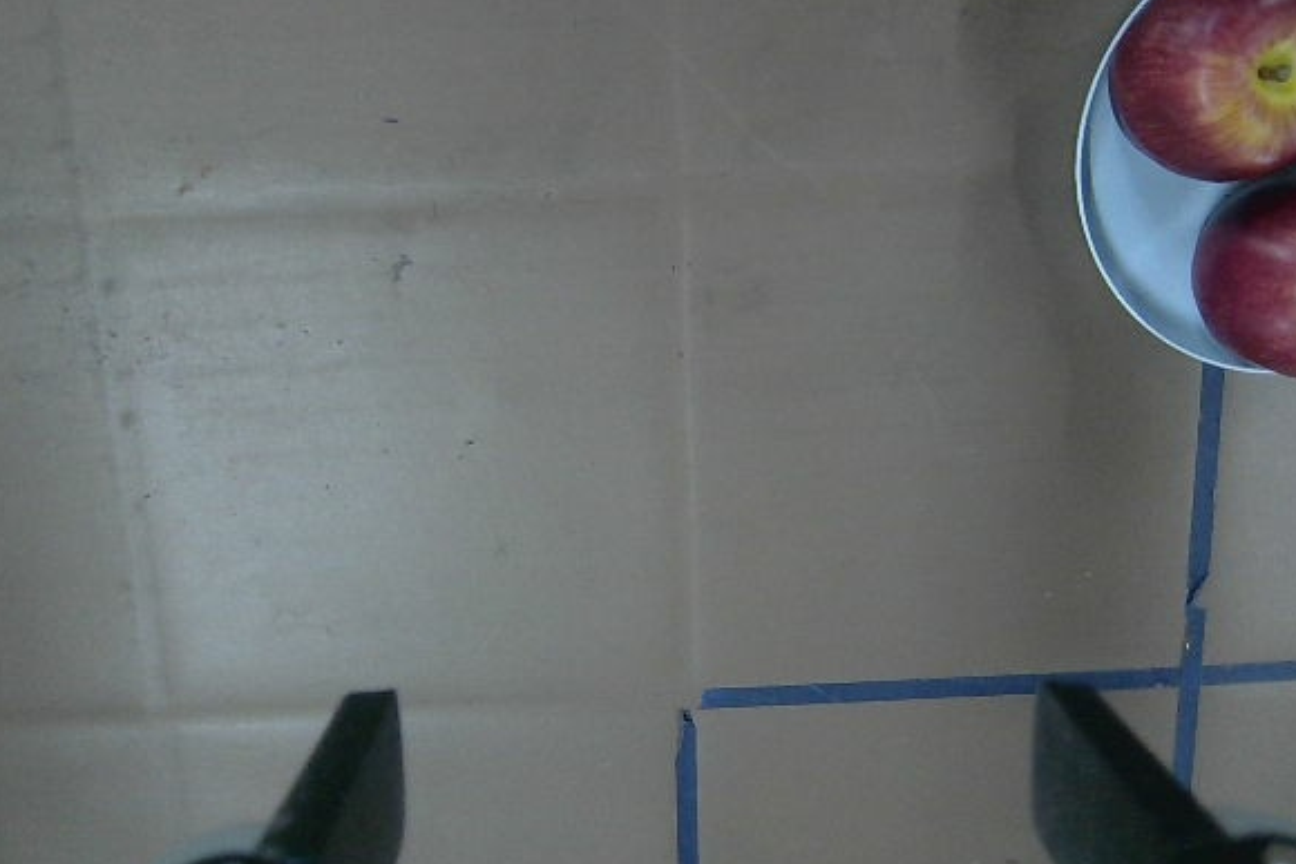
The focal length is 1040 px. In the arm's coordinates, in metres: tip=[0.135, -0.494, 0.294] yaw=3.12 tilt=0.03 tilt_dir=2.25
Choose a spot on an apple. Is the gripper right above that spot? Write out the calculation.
Apple: at (1227, 68)
Spot straight below the gripper: (655, 388)
Offset right in the image: about 0.200 m
Offset up in the image: about 0.122 m
Image right, in the arm's axes = (cos(yaw), sin(yaw)) = (cos(3.12), sin(3.12)) = (-1.000, 0.022)
Image up, in the arm's axes = (-sin(yaw), cos(yaw)) = (-0.022, -1.000)
Move = offset right * image right + offset up * image up = 0.200 * (-1.000, 0.022) + 0.122 * (-0.022, -1.000) = (-0.203, -0.118) m
New position = tip + move = (0.135, -0.494) + (-0.203, -0.118) = (-0.068, -0.612) m
Length of the move = sqrt((-0.203)^2 + (-0.118)^2) = 0.235 m
Lined up (within 0.02 m)? 0.235 >= 0.02, so no
